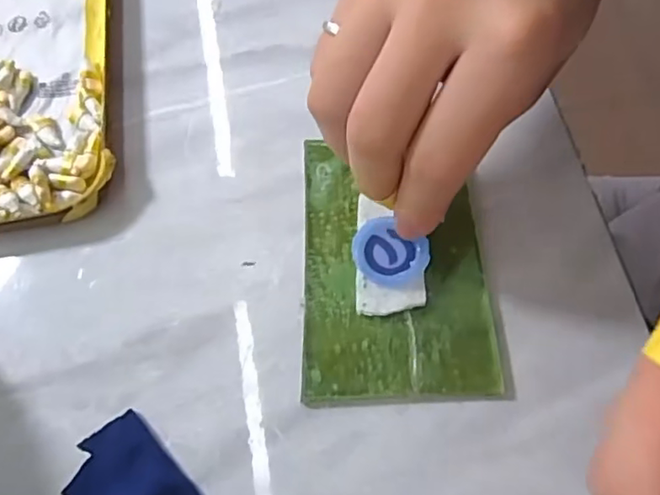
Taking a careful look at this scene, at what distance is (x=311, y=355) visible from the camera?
0.21m

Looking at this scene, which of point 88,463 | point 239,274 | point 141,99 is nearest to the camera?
point 88,463

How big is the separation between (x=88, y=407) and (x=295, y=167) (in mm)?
122

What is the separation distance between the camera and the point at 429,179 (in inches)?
6.74

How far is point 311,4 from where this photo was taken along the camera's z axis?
0.913 feet

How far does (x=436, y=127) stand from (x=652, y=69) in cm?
114.3

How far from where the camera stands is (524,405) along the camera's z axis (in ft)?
0.67

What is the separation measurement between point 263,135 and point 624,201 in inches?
11.54

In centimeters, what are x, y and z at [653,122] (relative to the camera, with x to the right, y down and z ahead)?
(62.4, -24.1, 115.8)

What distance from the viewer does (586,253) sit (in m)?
0.23

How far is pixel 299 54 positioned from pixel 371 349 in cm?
14.0

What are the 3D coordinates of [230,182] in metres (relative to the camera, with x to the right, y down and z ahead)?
(-0.042, -0.027, 0.243)

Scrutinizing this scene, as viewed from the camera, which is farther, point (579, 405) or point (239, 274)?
point (239, 274)

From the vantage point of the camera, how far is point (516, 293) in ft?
0.72

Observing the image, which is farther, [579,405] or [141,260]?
[141,260]

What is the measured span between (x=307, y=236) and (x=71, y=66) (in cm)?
13.9

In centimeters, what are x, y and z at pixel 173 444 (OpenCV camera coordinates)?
(-5.4, 6.9, 20.2)

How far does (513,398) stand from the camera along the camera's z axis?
8.13 inches

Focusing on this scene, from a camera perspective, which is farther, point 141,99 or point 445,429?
point 141,99

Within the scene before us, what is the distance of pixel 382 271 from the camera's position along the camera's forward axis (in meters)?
0.22

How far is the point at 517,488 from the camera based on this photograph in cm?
19.6

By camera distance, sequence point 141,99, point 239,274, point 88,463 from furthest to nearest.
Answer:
point 141,99 > point 239,274 > point 88,463

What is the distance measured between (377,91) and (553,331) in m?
0.11
